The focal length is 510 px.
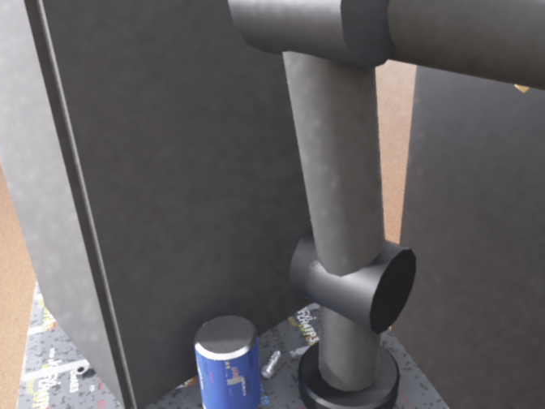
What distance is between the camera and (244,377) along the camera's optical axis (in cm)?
59.7

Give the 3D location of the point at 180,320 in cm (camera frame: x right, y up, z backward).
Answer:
(-11.4, -14.4, -63.8)

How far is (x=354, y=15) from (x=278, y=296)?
19.19 inches

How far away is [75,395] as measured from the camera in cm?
67.6

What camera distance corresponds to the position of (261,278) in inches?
28.03

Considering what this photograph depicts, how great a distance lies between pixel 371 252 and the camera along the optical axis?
20.21 inches

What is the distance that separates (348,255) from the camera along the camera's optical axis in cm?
51.0

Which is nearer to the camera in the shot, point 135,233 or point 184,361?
point 135,233

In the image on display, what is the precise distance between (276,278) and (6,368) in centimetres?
120.6

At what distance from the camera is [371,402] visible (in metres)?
0.60

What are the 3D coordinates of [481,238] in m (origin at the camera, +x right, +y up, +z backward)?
(0.421, -0.068, -1.000)

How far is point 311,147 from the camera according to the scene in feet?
1.46

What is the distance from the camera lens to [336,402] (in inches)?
23.64

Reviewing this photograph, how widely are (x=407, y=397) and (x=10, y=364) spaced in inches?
53.16

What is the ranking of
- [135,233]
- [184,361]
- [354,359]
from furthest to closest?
[184,361] > [354,359] > [135,233]

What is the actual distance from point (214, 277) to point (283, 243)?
0.12 metres

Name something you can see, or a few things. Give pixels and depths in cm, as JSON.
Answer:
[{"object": "bolt", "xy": [270, 365], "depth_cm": 68.8}, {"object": "can", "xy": [229, 363], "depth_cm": 57.8}]

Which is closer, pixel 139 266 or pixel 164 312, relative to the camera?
pixel 139 266
